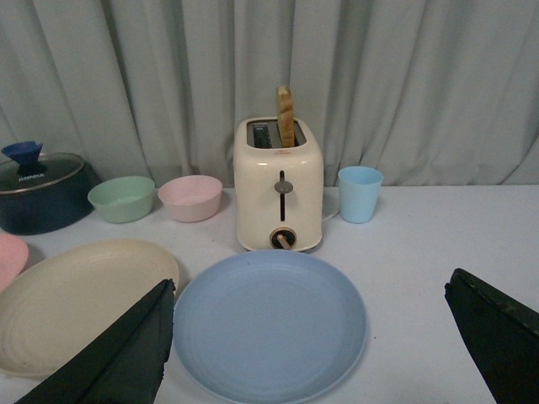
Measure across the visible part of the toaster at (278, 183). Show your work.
Real span ≈ 12.6 cm
Endpoints: (235, 183), (322, 183)
Apparent span = 322 - 235 = 87 px
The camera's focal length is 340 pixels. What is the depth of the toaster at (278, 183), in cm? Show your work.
Depth = focal length * real span / apparent span = 340 * 12.6 / 87 = 49.2 cm
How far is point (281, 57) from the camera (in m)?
0.57
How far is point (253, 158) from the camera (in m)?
0.46
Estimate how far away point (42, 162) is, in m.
0.63
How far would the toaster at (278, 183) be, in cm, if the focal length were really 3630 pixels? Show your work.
Depth = focal length * real span / apparent span = 3630 * 12.6 / 87 = 525.7 cm
